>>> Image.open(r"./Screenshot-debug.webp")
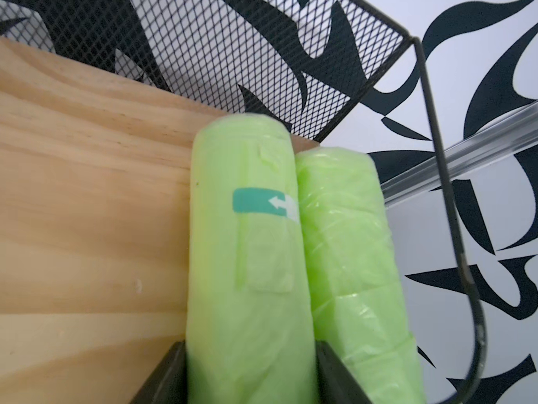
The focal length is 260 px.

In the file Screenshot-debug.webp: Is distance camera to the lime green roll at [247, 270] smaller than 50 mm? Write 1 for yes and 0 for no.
0
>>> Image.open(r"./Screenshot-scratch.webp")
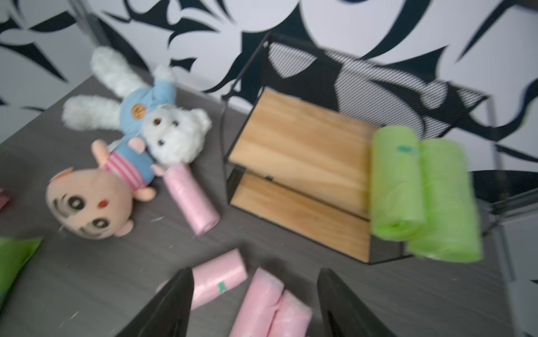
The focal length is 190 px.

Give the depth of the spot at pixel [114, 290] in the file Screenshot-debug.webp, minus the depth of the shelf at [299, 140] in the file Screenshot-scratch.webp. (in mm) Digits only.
-174
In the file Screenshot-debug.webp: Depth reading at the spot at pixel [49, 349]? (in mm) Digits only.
89
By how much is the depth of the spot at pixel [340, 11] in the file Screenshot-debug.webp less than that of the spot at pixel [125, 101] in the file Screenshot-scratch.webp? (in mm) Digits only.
143
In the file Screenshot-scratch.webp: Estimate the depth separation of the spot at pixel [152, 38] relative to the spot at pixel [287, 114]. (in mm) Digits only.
212
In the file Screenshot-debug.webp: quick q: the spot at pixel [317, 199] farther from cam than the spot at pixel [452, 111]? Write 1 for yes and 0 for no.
0
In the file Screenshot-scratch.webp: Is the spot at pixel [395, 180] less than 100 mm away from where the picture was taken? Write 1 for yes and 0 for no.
0
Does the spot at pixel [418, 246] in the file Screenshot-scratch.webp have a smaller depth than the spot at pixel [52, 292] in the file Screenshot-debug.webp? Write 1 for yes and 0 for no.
0
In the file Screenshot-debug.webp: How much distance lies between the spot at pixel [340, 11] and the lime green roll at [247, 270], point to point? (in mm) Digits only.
260
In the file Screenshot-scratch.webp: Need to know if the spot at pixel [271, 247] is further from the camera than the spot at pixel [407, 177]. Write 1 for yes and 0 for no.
1
